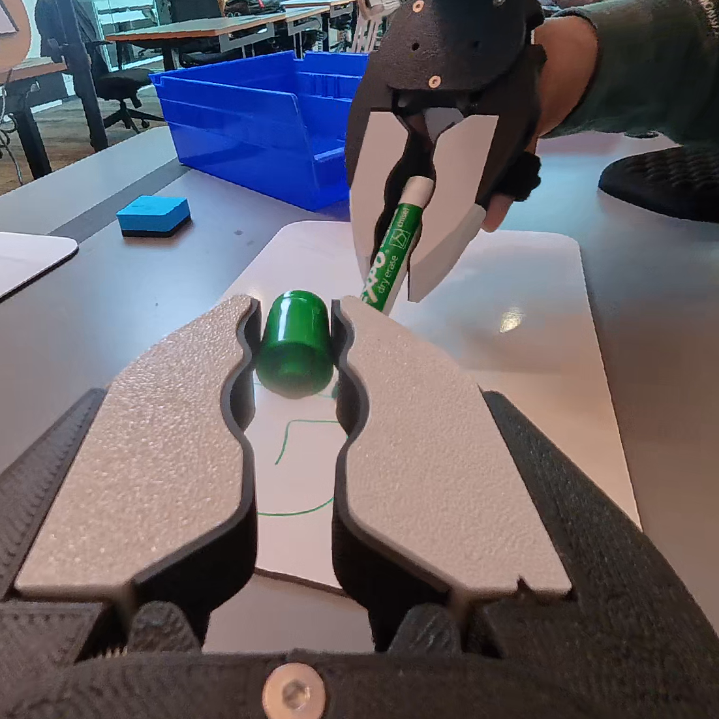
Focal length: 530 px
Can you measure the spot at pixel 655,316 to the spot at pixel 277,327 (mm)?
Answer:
Roughly 277 mm.
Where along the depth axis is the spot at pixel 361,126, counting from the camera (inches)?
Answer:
Roughly 10.9 in.
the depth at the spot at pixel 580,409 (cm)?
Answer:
Roughly 26.1 cm.
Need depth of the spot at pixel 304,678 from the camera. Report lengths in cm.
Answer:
Roughly 5.3 cm.
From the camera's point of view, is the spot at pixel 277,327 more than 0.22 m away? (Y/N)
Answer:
N.
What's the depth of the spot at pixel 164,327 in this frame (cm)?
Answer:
Roughly 32.3 cm.
